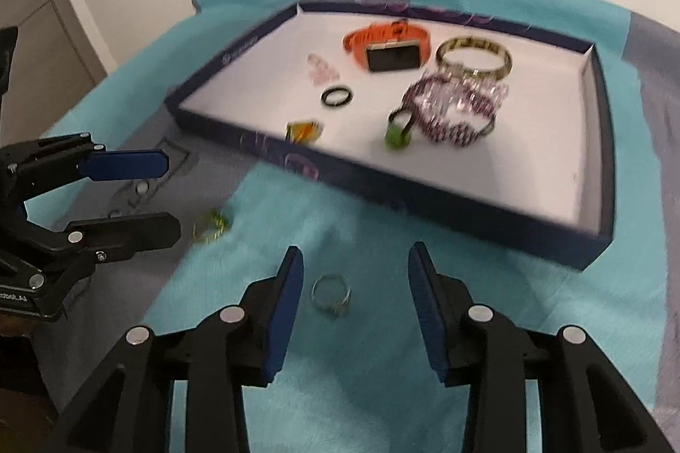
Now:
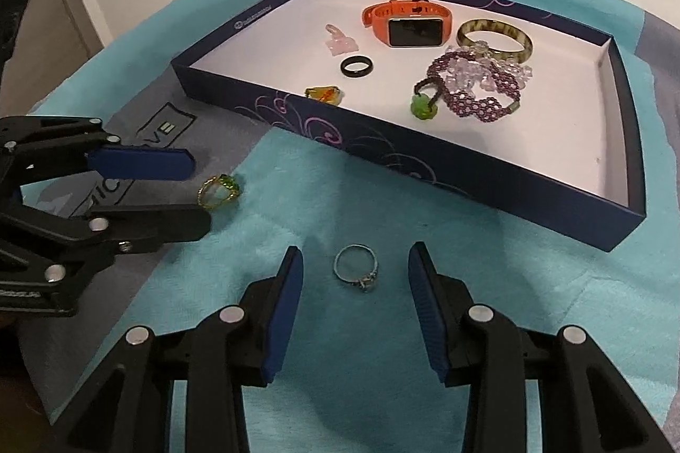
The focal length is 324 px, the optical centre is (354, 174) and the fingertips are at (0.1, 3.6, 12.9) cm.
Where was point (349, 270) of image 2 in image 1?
[324, 297]
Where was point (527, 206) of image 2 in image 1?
[496, 232]
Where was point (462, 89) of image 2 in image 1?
[436, 115]
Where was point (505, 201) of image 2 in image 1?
[476, 229]
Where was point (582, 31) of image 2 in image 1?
[563, 41]
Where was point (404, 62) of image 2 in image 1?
[382, 88]
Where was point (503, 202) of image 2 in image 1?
[473, 230]
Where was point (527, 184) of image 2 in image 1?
[495, 213]
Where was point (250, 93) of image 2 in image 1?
[234, 133]
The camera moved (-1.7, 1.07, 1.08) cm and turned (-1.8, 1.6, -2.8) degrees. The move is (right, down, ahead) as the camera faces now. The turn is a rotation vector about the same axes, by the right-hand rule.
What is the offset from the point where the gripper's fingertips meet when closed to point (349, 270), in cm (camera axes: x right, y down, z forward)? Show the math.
In image 1: (324, 297)
Lens distortion: small
Corrected for the turn = (324, 297) rotated by (1.8, -1.6, 2.8) degrees = (310, 284)
Disparity in x = 310 - 349 = -39 px
Pixels from centre = 310 - 354 = -44 px
Depth = (focal length * move right - pixels from centre * move ahead) / disparity = (324 * (-1.7) - (-44) * 1.08) / (-39) = (-550.8 - (-47.52)) / (-39) = -503.28 / (-39) = 12.9 cm
Right of the camera = (x - centre x) * depth / focal length = (349 - 354) * 12.9 / 324 = -0.2 cm
Down from the camera = (y - centre y) * depth / focal length = (270 - 174) * 12.9 / 324 = 3.8 cm
Offset = (right, down, depth) - fingertips = (-0.2, 3.8, 12.9) - (0.1, 3.6, 12.9) = (-0.3, 0.2, 0.0) cm
Is that point where the fingertips would close? yes
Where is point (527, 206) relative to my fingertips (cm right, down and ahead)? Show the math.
In image 1: (496, 232)
Lens distortion: too large to triangulate
Depth by eye: about 12.5 cm
Right of the camera: about 7.5 cm
Down from the camera: about 1.4 cm
Offset = (right, down, depth) - fingertips = (7.5, 1.4, 12.5) - (0.1, 3.6, 12.9) = (7.4, -2.2, -0.4) cm
Is that point where the fingertips would close? no
